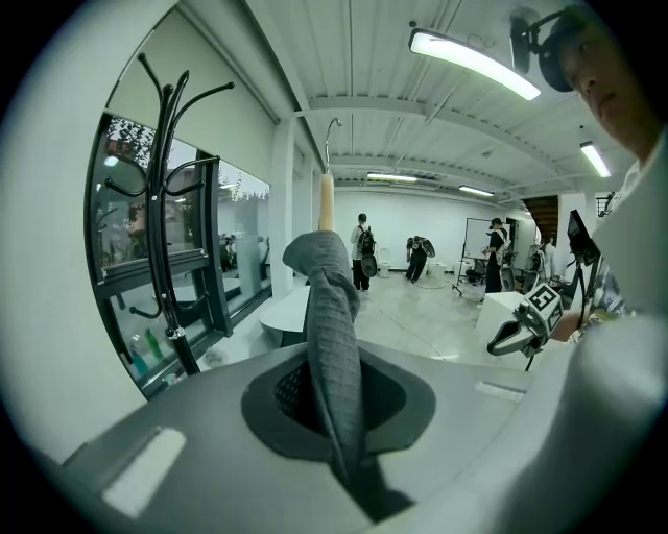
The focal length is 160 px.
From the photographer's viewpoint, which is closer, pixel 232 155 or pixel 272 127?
pixel 232 155

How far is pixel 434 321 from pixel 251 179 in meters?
2.934

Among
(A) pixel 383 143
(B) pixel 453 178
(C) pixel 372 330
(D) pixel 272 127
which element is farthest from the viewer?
(B) pixel 453 178

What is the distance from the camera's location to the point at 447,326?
1.881 metres

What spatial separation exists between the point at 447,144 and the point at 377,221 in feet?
8.723

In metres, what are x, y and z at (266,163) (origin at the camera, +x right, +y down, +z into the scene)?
(-0.703, -1.073, 1.403)

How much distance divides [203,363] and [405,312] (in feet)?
8.508

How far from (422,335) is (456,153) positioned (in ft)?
11.052

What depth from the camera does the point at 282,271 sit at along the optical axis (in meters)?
1.753

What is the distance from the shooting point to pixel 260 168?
1306mm

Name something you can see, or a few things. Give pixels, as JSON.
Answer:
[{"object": "coat rack", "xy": [158, 220]}]

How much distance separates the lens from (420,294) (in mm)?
3055

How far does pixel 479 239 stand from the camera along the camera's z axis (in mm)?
2803

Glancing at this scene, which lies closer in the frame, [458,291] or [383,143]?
[383,143]

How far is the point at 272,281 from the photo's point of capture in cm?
178.2

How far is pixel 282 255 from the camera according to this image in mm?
1715

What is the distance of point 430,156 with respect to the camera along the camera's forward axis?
2.590m

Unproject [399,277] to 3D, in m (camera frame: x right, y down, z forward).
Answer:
(1.834, 0.351, 4.230)
